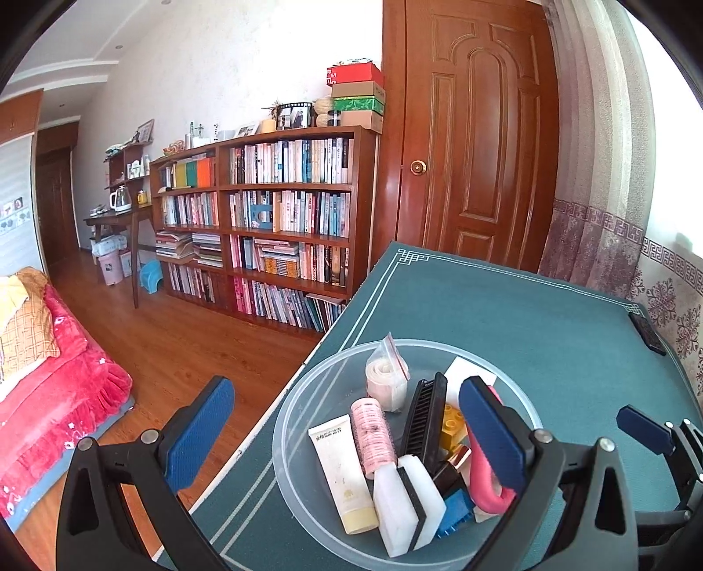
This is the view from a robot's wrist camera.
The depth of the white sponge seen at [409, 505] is 10.7 centimetres.
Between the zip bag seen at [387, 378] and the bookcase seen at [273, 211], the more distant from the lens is the bookcase.
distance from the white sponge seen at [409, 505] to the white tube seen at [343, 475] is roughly 6.7 centimetres
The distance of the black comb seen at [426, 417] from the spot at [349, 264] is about 106.0 centimetres.
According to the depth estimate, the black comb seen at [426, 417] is 18.7 centimetres from the camera.
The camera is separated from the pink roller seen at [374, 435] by 18.5 centimetres.
